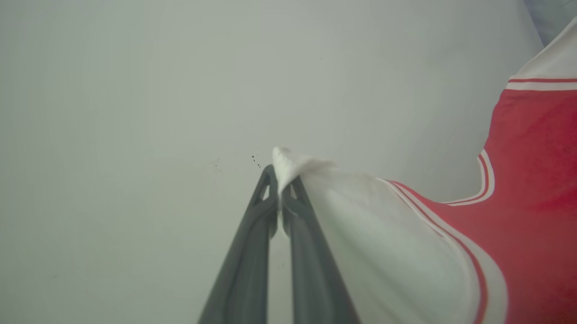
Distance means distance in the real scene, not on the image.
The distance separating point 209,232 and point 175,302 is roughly 18.0 cm.
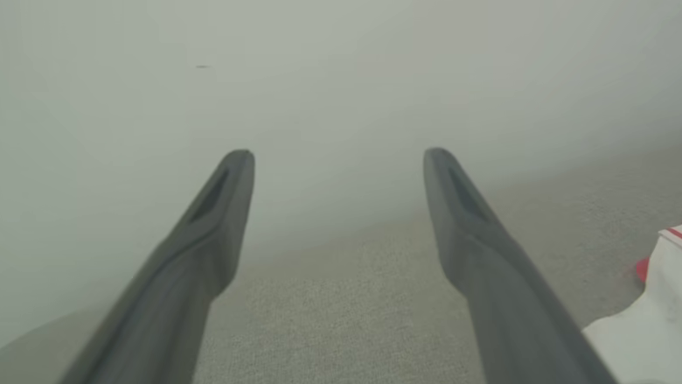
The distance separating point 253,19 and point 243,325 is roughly 32.1 cm.
